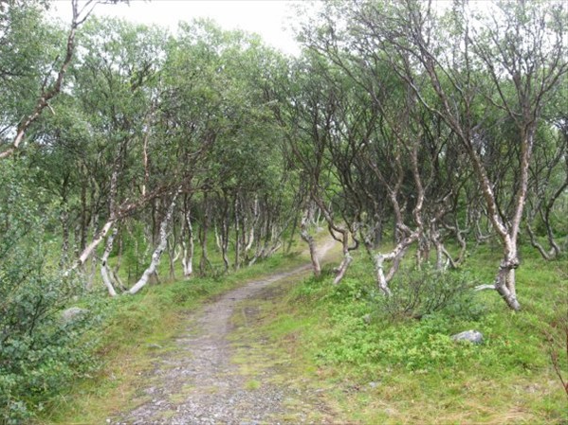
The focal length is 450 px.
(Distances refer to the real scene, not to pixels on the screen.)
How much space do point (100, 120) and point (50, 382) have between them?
12.2 meters

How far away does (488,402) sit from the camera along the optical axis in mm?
8215

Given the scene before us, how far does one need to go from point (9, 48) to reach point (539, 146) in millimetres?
24327

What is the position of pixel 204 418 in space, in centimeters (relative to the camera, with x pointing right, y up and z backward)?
(-143, -372, -807)

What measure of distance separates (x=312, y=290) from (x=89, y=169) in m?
11.3

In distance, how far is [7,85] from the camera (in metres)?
15.3

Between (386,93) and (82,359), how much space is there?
1489 cm

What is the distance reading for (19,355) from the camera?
780 cm

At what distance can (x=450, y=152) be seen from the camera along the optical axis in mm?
22165

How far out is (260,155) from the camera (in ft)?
72.2

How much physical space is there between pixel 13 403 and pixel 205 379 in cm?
402

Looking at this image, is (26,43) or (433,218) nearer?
(26,43)

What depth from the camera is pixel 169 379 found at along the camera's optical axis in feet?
34.0

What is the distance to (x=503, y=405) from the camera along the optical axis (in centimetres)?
808

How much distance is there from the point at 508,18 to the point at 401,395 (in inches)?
502

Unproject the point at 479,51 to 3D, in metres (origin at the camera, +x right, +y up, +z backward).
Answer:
(6.94, 5.73, -15.93)

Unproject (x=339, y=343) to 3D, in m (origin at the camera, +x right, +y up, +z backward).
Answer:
(1.49, -3.48, -11.92)

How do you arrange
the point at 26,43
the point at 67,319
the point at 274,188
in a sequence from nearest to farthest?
the point at 67,319 → the point at 26,43 → the point at 274,188

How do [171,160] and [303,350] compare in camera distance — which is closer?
[303,350]

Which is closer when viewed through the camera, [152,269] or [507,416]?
[507,416]

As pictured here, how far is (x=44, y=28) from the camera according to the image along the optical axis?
1430cm

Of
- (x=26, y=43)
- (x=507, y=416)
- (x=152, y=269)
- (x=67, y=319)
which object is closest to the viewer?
(x=507, y=416)

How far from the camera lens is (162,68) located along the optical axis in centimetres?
1987
